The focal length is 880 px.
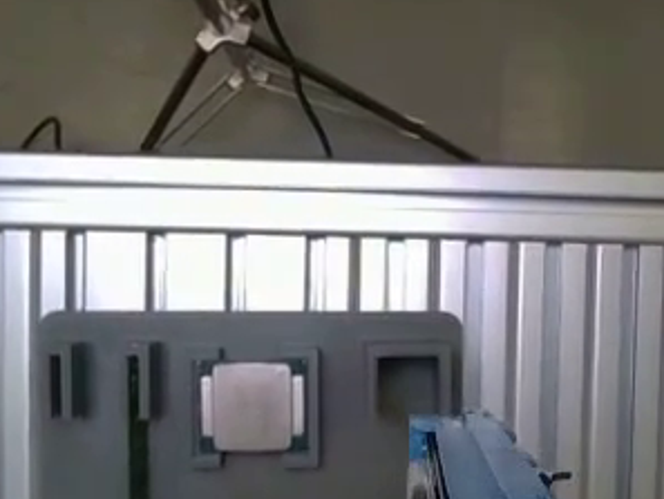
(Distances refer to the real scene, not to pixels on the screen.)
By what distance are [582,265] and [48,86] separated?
104.0 centimetres

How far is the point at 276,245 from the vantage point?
0.45 m

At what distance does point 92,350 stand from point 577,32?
1.01 m

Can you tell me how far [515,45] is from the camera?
1.26 m

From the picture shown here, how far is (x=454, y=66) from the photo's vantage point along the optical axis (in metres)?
1.26

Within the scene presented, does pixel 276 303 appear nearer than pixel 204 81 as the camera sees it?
Yes

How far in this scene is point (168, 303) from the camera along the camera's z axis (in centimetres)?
44.4

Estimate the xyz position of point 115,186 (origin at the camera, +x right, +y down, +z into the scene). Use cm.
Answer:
(-10.6, -3.0, 44.9)

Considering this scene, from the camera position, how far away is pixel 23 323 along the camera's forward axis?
447 mm

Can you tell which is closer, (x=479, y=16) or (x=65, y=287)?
(x=65, y=287)

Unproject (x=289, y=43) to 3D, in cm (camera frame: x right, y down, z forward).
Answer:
(-5.7, -28.7, 127.4)

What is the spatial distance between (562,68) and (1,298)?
0.99 metres

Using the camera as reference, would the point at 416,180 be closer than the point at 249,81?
Yes

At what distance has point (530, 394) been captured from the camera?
0.44 meters

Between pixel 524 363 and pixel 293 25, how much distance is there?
93.0 cm

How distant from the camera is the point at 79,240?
1.474ft

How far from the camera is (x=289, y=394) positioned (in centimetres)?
41.8
